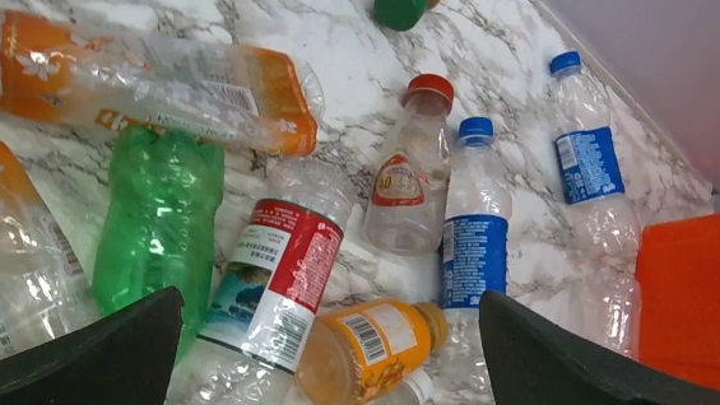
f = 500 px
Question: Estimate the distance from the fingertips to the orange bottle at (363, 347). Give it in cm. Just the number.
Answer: 16

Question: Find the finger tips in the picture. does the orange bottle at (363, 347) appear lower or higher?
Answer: lower

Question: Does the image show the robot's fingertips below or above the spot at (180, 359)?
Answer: above

